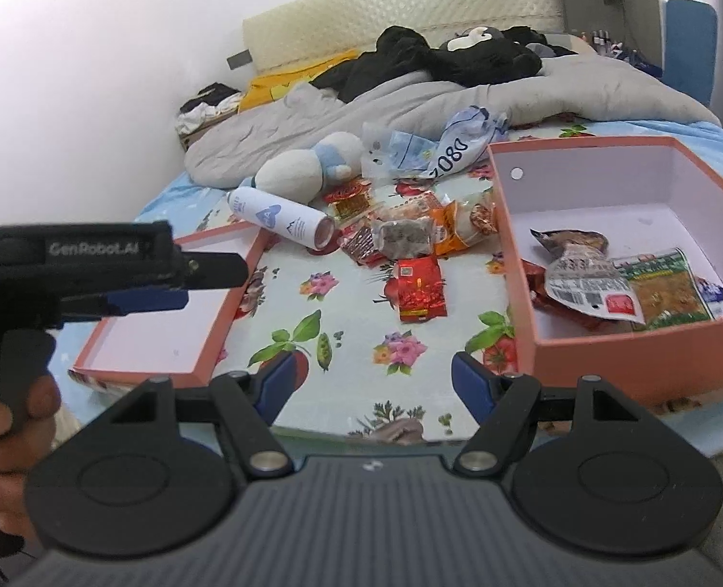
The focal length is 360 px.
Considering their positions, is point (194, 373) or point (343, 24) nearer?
point (194, 373)

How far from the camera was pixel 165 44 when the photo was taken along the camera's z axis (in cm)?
154.4

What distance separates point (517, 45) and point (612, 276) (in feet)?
2.948

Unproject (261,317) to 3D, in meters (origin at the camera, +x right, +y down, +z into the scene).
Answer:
(-0.142, 0.034, 0.493)

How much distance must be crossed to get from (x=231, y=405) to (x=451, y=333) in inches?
13.08

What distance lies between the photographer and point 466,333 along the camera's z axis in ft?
1.235

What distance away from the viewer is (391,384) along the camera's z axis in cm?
35.8

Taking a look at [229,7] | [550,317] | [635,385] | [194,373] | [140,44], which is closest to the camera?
[635,385]

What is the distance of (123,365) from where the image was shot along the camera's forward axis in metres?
0.487

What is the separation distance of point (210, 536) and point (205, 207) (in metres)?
0.932

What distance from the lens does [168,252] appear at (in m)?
0.132

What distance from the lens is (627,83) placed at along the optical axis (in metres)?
0.596

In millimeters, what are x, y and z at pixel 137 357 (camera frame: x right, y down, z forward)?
(-366, 109, 495)

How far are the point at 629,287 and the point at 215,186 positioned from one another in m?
0.958

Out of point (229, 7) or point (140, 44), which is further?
point (229, 7)

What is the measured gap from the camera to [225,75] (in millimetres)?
1885

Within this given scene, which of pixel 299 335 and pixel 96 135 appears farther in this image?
pixel 96 135

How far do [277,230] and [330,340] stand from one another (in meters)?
0.232

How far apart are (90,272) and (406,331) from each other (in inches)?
13.42

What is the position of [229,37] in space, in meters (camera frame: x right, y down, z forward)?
(-0.848, -1.579, 1.698)

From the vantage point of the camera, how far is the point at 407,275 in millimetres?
458

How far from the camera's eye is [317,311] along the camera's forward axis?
468 mm

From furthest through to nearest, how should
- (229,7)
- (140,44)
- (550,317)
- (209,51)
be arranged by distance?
(209,51)
(229,7)
(140,44)
(550,317)
